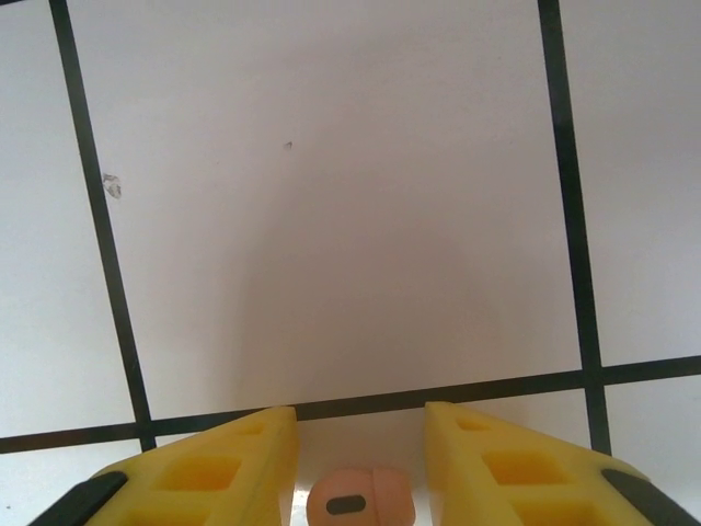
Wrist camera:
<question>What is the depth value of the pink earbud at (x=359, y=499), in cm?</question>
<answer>The camera is 8.6 cm from the pink earbud at (x=359, y=499).</answer>
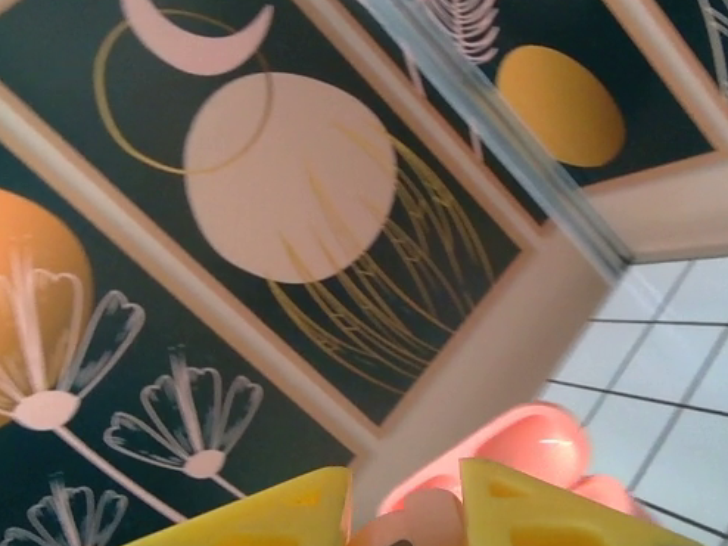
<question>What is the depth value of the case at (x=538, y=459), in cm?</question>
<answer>The camera is 13.4 cm from the case at (x=538, y=459).</answer>
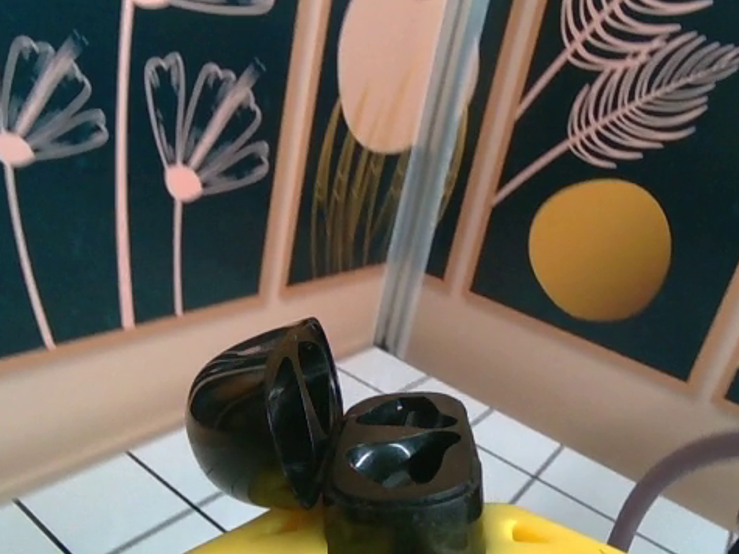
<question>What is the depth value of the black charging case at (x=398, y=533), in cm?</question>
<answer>The camera is 6.8 cm from the black charging case at (x=398, y=533).</answer>
